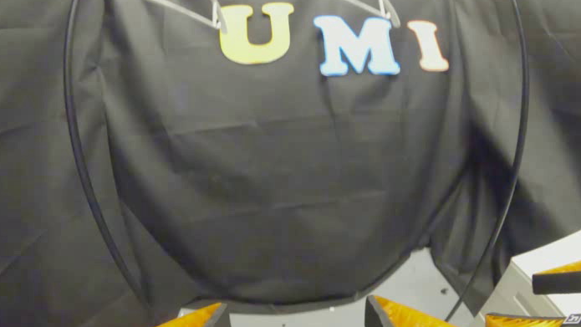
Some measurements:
measured depth of the spot at <453, 65>: 0.912 m
depth diff the spot at <226, 296> - the spot at <360, 124>: 0.226 m
the spot at <196, 91> distance from lens: 0.894 m
